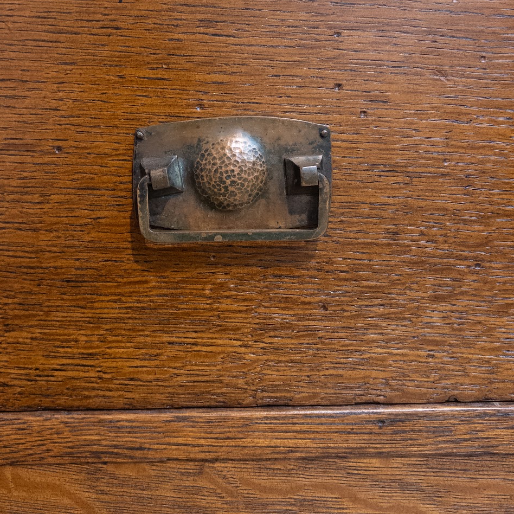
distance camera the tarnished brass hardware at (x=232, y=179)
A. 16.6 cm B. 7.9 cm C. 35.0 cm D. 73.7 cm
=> C.
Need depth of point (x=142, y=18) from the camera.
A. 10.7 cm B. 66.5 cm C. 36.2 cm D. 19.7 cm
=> C.
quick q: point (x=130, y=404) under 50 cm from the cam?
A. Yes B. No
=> A.
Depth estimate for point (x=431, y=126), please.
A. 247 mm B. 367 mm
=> B.
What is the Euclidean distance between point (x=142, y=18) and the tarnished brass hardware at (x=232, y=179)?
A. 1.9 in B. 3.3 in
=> B.
